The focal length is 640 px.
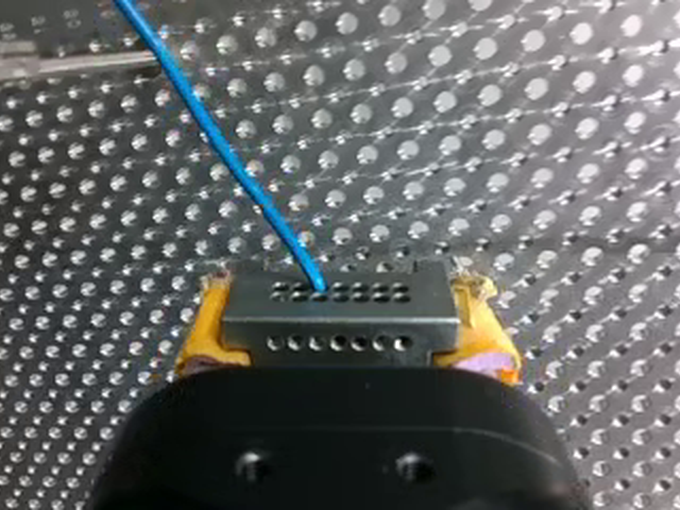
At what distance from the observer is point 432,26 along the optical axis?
0.289m

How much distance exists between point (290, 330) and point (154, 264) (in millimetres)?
269

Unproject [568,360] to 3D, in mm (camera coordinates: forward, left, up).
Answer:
(321, -115, -53)

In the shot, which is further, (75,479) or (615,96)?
(75,479)

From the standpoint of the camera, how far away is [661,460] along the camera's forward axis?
32.7cm

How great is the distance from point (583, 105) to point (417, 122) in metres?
0.073

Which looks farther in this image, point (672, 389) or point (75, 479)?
point (75, 479)

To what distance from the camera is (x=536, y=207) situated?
303 millimetres

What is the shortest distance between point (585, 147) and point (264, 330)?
0.742 ft

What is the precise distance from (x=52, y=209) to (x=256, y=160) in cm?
13.0

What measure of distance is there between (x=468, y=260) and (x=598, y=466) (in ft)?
0.434

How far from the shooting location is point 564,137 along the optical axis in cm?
29.1

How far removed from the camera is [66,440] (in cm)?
42.1

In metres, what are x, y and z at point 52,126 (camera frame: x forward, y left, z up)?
(0.350, 0.156, 0.069)

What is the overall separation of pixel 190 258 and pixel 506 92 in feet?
0.613

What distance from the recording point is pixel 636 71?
0.275m

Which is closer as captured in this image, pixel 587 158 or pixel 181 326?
pixel 587 158

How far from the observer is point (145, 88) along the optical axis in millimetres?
330

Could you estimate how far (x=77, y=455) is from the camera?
423 millimetres

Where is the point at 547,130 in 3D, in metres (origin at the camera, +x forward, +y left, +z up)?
(0.291, -0.094, 0.056)

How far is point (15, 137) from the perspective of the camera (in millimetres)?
358
